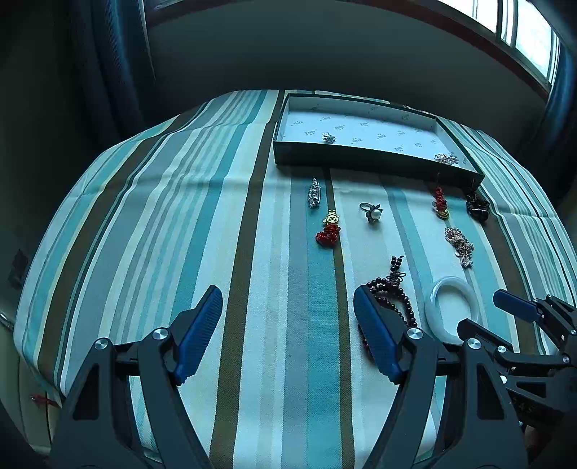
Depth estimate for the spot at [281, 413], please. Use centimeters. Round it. 12 centimeters.
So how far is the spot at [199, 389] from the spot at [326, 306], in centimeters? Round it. 12 centimeters.
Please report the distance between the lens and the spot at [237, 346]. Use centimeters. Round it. 15 centimeters.
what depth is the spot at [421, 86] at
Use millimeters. 616 millimeters.
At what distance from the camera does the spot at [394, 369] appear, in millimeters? 61 millimeters.
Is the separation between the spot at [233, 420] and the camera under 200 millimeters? Yep.
